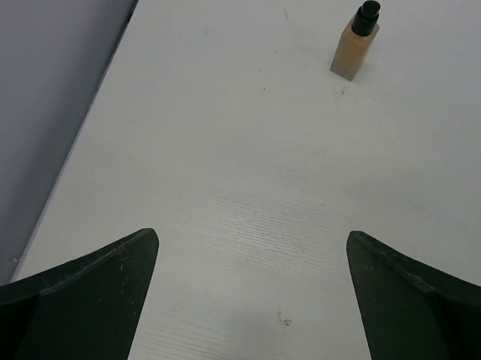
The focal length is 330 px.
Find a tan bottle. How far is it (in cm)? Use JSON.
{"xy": [357, 37], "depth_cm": 33.7}
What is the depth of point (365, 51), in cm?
35.7
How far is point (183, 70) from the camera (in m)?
0.400
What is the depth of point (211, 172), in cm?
36.9
